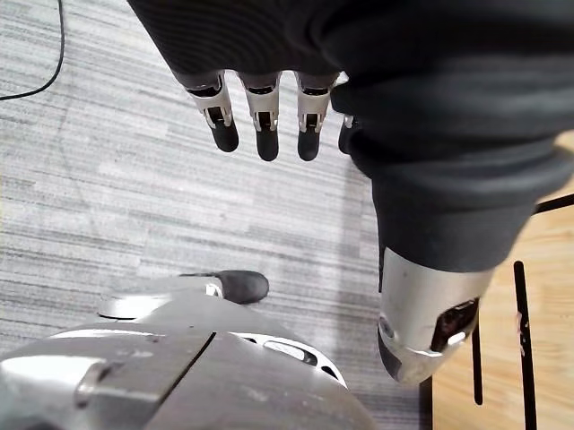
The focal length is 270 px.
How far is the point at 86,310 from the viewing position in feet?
1.628

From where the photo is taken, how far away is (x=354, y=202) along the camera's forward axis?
2.305ft

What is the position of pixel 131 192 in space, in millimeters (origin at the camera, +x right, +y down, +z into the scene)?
(-342, -65, 568)

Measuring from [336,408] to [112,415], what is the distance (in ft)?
0.283

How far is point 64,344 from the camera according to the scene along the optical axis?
0.456 ft

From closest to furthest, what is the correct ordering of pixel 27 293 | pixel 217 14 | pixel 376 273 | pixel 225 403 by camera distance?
pixel 217 14 < pixel 225 403 < pixel 27 293 < pixel 376 273

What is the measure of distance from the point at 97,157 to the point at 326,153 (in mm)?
522

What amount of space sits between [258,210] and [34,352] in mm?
510

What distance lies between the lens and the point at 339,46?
57mm

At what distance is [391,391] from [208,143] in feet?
2.311

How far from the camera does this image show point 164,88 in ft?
2.103

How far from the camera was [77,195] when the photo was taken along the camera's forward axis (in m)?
0.539

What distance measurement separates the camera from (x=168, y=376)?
11.5cm

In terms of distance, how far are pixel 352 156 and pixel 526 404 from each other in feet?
1.744

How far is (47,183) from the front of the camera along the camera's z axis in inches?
20.88

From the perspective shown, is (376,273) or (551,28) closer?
(551,28)

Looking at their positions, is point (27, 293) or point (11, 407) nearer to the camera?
point (11, 407)

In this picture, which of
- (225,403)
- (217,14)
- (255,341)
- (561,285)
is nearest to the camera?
(217,14)

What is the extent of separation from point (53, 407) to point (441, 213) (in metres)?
0.154

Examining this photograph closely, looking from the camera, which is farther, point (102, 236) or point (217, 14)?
point (102, 236)

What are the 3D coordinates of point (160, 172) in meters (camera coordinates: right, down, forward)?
(-0.292, -0.111, 0.593)

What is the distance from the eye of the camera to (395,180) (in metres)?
0.063

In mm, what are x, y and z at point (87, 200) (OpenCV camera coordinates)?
(-414, -46, 542)
